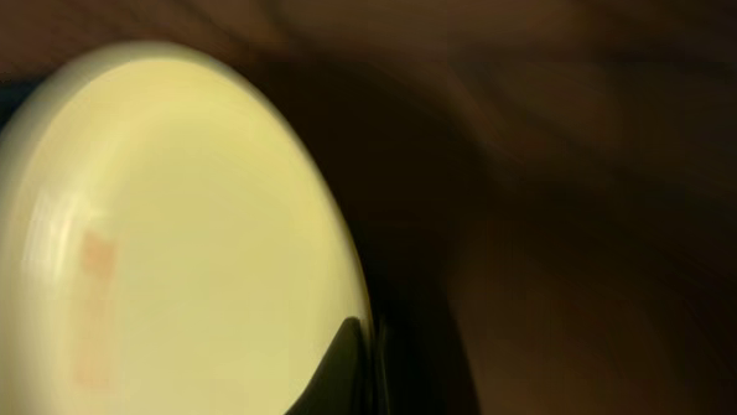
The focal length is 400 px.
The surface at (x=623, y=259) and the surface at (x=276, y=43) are 18 cm apart.
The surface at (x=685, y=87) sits 17 cm from the camera.
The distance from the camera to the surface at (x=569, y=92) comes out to 17 cm.
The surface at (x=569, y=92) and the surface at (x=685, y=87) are 5 cm apart.
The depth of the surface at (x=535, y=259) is 17 cm.
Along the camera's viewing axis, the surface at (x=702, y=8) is 17 cm out.
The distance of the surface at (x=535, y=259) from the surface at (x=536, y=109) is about 6 cm.
